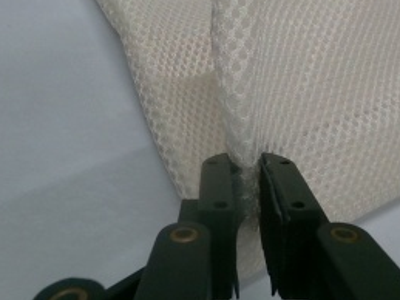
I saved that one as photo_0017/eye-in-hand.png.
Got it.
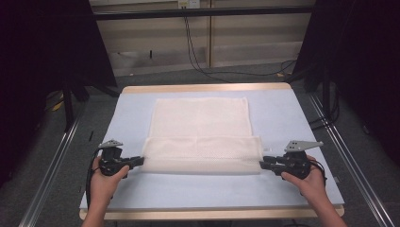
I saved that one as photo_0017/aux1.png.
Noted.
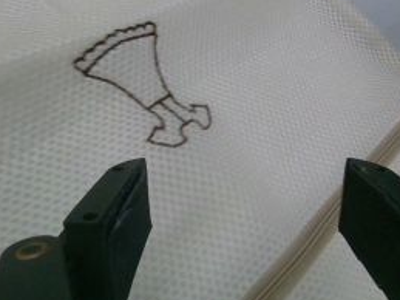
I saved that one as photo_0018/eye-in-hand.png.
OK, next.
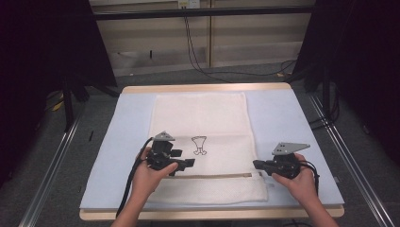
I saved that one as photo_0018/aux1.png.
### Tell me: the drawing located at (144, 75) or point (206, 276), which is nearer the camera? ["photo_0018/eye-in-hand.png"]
point (206, 276)

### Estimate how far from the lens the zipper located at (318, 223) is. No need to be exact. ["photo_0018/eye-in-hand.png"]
roughly 19 centimetres

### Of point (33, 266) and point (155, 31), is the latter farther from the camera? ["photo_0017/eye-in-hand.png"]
yes

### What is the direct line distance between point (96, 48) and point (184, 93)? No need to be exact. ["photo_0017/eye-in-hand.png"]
roughly 5 centimetres

